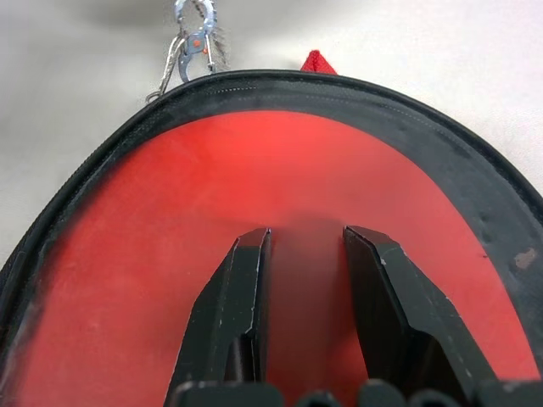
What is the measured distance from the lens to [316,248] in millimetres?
104

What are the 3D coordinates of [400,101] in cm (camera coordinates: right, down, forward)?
(5.2, -3.9, 12.8)

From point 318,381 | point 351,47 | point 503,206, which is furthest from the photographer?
point 351,47

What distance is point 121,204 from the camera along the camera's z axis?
110 mm

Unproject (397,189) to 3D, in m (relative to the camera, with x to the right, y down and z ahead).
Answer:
(0.045, -0.005, 0.115)

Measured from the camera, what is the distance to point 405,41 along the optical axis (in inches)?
6.46

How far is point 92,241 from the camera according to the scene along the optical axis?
10.4cm

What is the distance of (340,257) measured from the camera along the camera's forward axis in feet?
0.336

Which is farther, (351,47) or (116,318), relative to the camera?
(351,47)

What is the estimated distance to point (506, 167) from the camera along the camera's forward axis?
11.7 centimetres

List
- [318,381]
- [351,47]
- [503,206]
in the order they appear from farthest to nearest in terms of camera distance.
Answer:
[351,47]
[503,206]
[318,381]

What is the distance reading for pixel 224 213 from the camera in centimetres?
11.0

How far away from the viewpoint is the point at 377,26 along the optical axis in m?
0.168

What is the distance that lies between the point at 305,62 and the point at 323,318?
4.49 inches

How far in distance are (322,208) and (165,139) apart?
0.062 meters

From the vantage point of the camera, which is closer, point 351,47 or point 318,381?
point 318,381

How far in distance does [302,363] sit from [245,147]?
73 millimetres

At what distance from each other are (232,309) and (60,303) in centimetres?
6.2

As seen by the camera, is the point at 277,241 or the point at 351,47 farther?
the point at 351,47

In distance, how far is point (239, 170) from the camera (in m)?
0.117

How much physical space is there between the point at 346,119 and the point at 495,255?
2.70 inches

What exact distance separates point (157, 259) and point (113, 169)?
38 mm

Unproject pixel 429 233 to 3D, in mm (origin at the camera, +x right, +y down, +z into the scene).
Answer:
(53, 10, 108)
